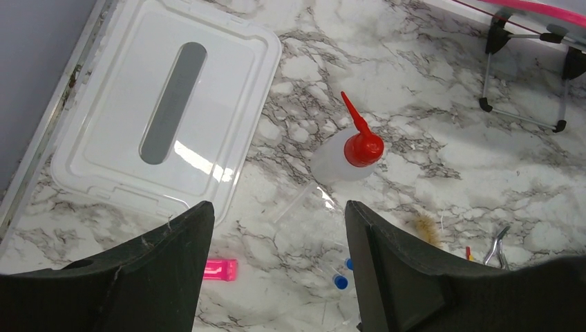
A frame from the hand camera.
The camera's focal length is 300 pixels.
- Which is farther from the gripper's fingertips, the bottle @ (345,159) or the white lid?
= white lid
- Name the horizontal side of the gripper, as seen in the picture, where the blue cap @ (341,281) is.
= right
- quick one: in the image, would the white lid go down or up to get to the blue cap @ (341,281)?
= down
